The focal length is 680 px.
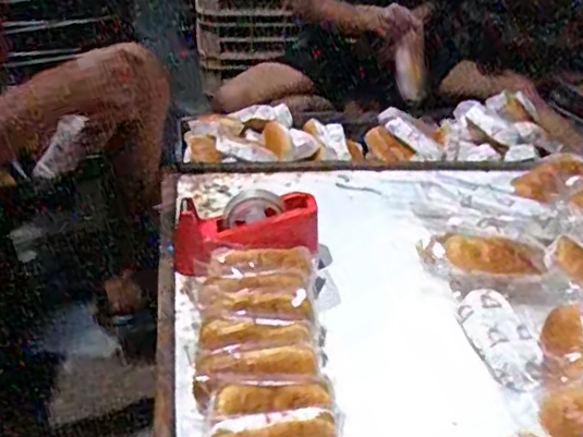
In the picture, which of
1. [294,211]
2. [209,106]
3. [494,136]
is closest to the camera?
[294,211]

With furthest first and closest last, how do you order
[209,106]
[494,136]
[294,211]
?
[209,106]
[494,136]
[294,211]

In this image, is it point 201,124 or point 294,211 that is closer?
point 294,211

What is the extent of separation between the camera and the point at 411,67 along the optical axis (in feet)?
5.17

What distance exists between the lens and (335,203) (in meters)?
1.15

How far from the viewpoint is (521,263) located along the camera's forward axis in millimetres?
939

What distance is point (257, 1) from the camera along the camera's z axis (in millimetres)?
2085

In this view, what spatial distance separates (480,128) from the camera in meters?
1.46

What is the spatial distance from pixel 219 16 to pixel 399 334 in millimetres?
1389

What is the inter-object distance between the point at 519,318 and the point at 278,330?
0.31 m

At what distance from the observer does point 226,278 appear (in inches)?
35.81

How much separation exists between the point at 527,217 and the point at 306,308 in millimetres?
376

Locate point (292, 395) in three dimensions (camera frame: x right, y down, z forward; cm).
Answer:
(0.1, 19.3, 74.8)

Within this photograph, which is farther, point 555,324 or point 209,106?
point 209,106

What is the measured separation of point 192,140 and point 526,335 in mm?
937

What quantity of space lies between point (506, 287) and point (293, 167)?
1.711ft

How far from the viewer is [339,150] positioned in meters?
1.43

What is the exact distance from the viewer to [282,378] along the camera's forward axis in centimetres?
76.5

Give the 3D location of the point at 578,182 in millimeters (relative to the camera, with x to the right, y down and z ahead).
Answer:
(459, -58, 1095)

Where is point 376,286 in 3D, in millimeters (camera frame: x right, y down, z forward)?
(126, 100, 1013)

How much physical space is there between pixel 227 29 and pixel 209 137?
687 millimetres

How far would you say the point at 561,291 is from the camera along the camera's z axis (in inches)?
36.31

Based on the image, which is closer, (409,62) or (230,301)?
(230,301)
